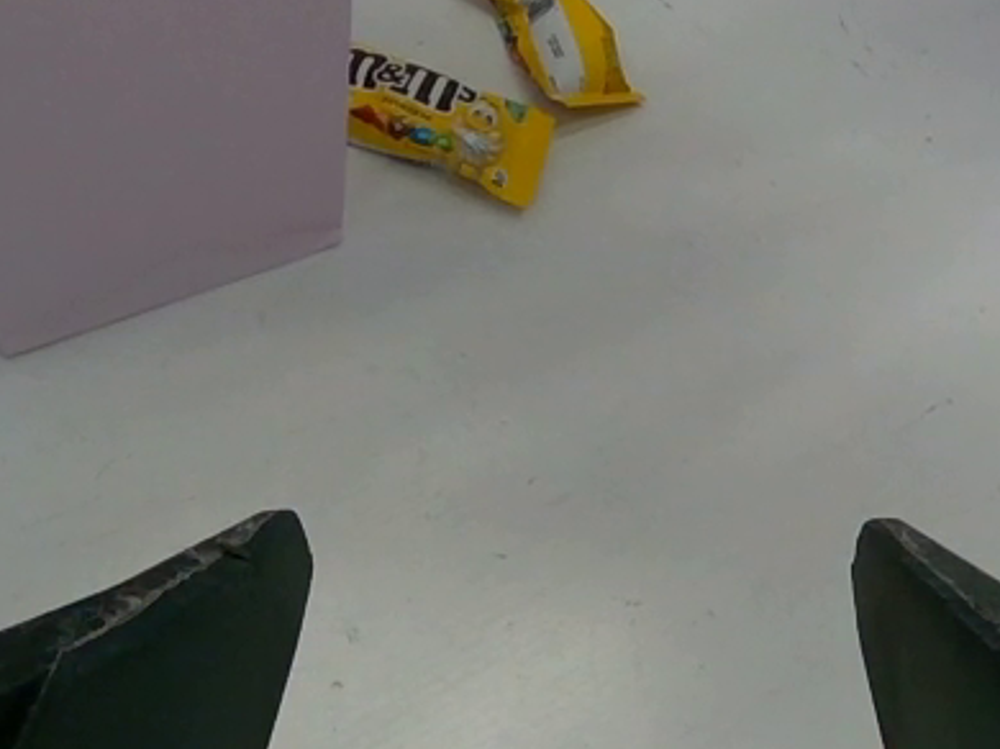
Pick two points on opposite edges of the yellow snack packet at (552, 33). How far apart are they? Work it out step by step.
Real size ≈ 5.1 cm
Edge pixels: (513, 55), (594, 11)
Size in pixels = √((594 - 513)² + (55 - 11)²) = 92 px
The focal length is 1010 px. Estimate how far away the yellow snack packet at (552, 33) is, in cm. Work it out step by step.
Depth = focal length × real size / size in pixels = 1010 × 5.1 / 92 = 56.0 cm
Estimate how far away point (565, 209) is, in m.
0.518
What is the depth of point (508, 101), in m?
0.517
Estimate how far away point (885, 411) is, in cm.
49.7
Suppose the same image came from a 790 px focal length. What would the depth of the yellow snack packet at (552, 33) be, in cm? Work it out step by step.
Depth = focal length × real size / size in pixels = 790 × 5.1 / 92 = 43.8 cm
